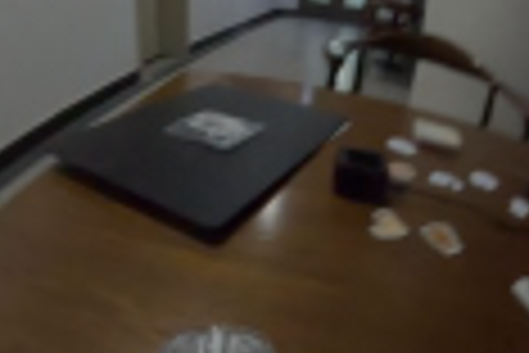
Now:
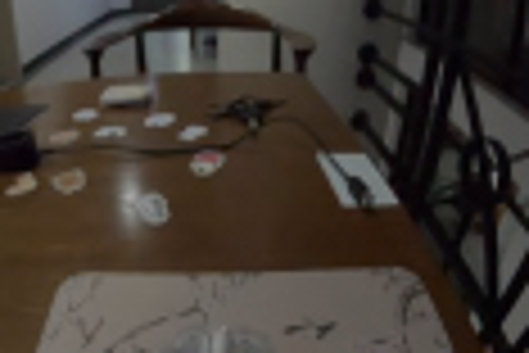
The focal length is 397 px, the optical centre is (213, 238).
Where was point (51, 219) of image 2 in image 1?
[451, 288]
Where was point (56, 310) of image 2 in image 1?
out of view
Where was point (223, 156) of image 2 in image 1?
out of view
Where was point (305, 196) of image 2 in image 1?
out of view
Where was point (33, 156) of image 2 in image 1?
[387, 189]
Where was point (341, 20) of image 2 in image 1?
out of view
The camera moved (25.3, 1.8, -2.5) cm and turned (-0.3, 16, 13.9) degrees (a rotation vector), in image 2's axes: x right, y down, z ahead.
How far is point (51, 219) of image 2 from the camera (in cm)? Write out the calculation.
Match in image 1: (451, 288)
Lens distortion: too large to triangulate
Estimated depth ≈ 33.3 cm
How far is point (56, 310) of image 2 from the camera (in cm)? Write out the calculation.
Match in image 1: out of view, so can't triangulate
Estimated depth ≈ 25.1 cm
